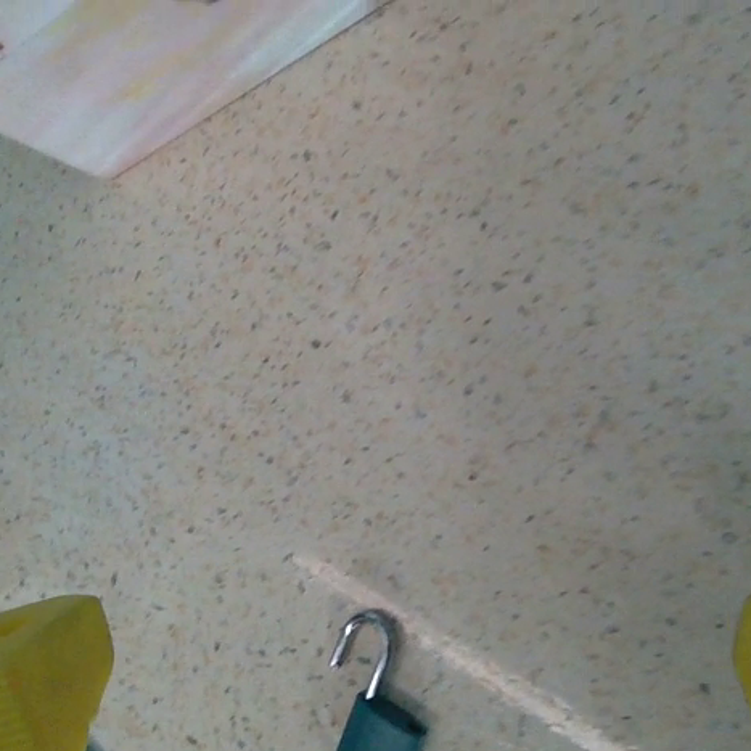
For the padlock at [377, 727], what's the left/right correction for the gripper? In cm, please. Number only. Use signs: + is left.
+1.2
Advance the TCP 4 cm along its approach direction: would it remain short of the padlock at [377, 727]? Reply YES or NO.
YES
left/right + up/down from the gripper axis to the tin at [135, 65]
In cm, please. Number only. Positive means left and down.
(+10.4, -7.9)
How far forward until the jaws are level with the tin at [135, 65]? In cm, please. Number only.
19.1
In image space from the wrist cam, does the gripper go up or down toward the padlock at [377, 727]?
down
